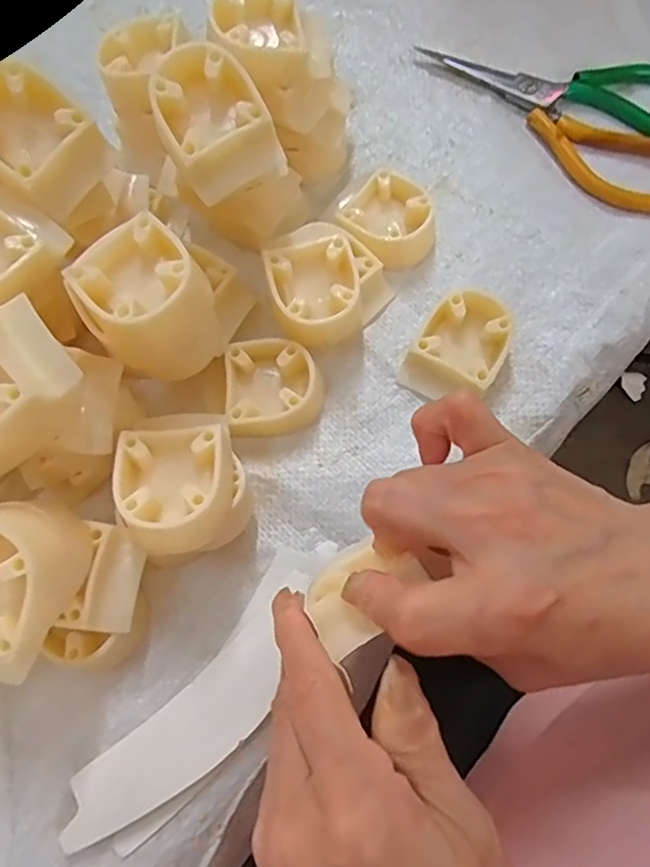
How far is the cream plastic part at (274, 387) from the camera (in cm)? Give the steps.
Edge pixels: (225, 389), (324, 389)
Real span ≈ 5.2 cm
Span in the image = 324 - 225 = 99 px
Focal length ≈ 590 px
Depth = focal length × real span / span in the image = 590 × 5.2 / 99 = 31.0 cm
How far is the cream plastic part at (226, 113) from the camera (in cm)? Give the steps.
Edge pixels: (180, 45), (241, 187)
Real span ≈ 7.2 cm
Span in the image = √((241 - 180)² + (187 - 45)²) = 155 px
Depth = focal length × real span / span in the image = 590 × 7.2 / 155 = 27.4 cm
